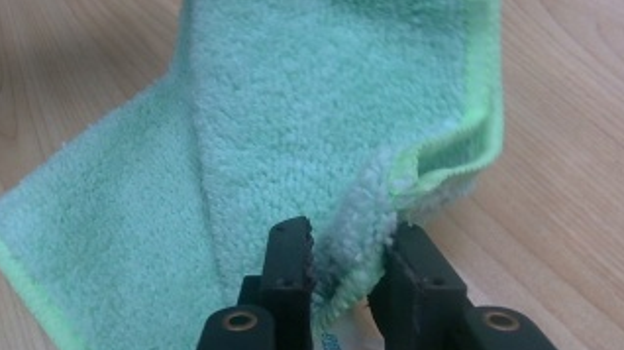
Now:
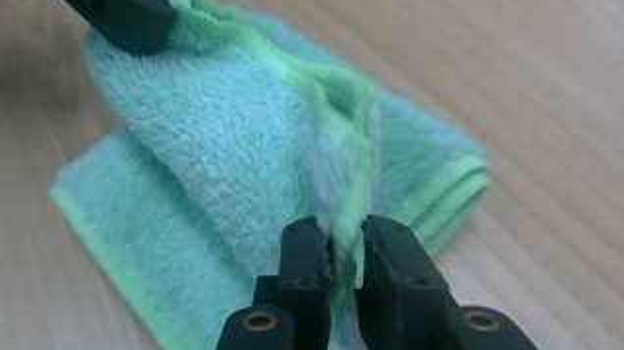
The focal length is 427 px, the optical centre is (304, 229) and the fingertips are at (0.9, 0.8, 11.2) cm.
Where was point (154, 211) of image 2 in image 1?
[85, 245]
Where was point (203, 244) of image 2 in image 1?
[136, 278]
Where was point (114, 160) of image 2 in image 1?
[45, 192]
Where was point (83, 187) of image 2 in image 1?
[10, 224]
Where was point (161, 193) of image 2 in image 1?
[95, 225]
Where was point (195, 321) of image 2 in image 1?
out of view
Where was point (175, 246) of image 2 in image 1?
[107, 281]
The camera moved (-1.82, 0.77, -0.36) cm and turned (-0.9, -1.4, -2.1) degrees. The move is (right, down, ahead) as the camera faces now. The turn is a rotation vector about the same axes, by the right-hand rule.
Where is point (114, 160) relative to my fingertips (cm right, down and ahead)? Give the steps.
In image 1: (45, 192)
Lens distortion: small
Without the rotation = (45, 192) rotated by (0.9, 1.4, 2.1) degrees = (60, 177)
Parallax in x = 60 - 114 = -54 px
Pixels from centre = 60 - 304 = -244 px
Depth = (focal length * move right - pixels from centre * move ahead) / parallax = (427 * (-1.82) - (-244) * (-0.36)) / (-54) = (-777.14 - 87.84) / (-54) = -864.98 / (-54) = 16.0 cm
Right of the camera = (x - centre x) * depth / focal length = (114 - 304) * 16.0 / 427 = -7.1 cm
Down from the camera = (y - centre y) * depth / focal length = (160 - 229) * 16.0 / 427 = -2.6 cm
Offset = (right, down, depth) - fingertips = (-7.1, -2.6, 16.0) - (0.9, 0.8, 11.2) = (-8.0, -3.4, 4.8) cm
Between the fingers? no
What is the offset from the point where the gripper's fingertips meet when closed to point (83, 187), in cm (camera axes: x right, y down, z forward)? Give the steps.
In image 1: (10, 224)
Lens distortion: small
Without the rotation = (10, 224) rotated by (0.9, 1.4, 2.1) degrees = (25, 207)
Parallax in x = 25 - 83 = -58 px
Pixels from centre = 25 - 304 = -279 px
Depth = (focal length * move right - pixels from centre * move ahead) / parallax = (427 * (-1.82) - (-279) * (-0.36)) / (-58) = (-777.14 - 100.44) / (-58) = -877.58 / (-58) = 15.1 cm
Right of the camera = (x - centre x) * depth / focal length = (83 - 304) * 15.1 / 427 = -7.8 cm
Down from the camera = (y - centre y) * depth / focal length = (187 - 229) * 15.1 / 427 = -1.5 cm
Offset = (right, down, depth) - fingertips = (-7.8, -1.5, 15.1) - (0.9, 0.8, 11.2) = (-8.7, -2.3, 3.9) cm
Between the fingers? no
